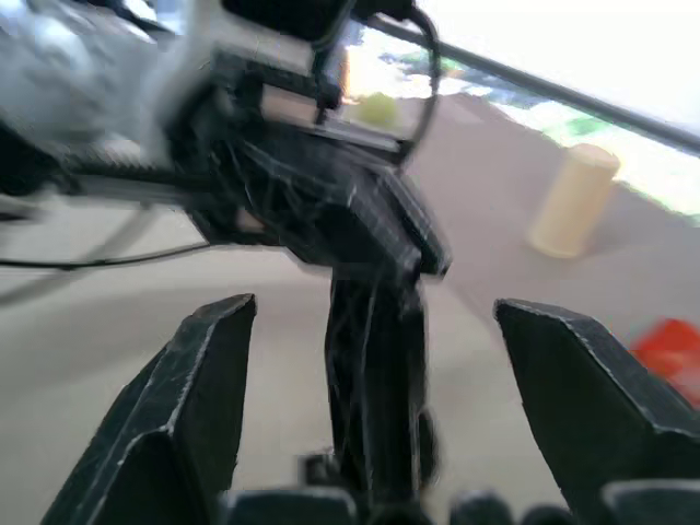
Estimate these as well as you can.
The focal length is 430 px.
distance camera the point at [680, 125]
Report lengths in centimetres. 68.6
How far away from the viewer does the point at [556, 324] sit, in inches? 3.1
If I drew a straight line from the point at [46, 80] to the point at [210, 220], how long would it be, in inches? 4.2
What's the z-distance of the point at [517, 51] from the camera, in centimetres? 85.6
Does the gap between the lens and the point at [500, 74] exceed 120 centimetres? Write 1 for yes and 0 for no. 0
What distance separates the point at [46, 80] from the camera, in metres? 0.174
